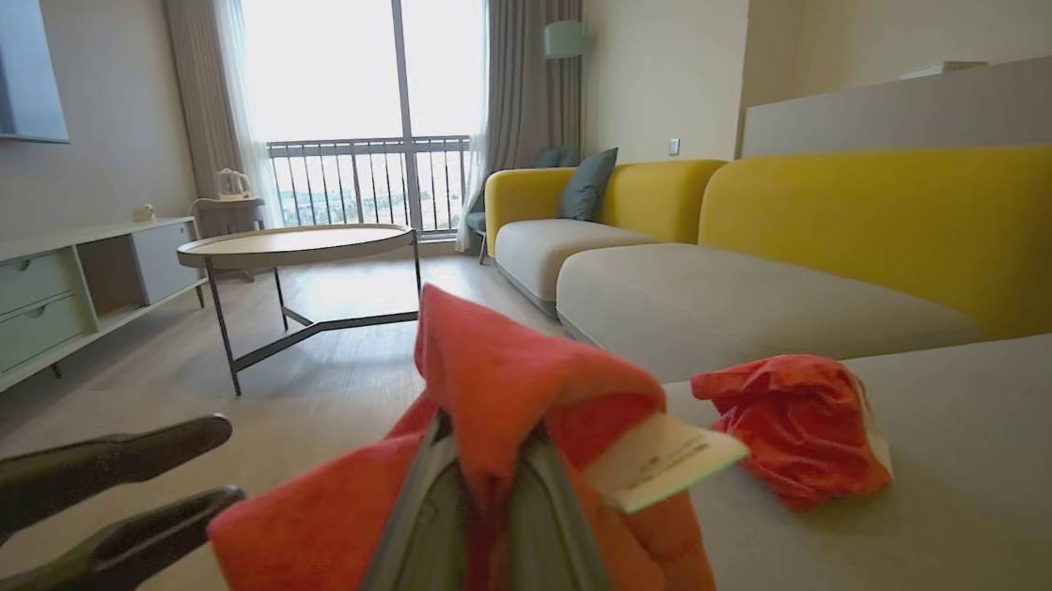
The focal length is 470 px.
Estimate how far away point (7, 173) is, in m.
1.69
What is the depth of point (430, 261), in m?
3.46
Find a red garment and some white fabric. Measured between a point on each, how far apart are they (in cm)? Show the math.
Red garment: at (784, 398), depth ~ 37.4 cm
White fabric: at (697, 309), depth ~ 98.6 cm
Offset in the image plane ~ 21.6 cm
Depth offset = 98.6 - 37.4 = 61.2 cm
Distance = sqrt(offset in the image plane**2 + depth offset**2) = sqrt(21.6**2 + 61.2**2) = 64.9 cm
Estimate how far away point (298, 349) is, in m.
1.87
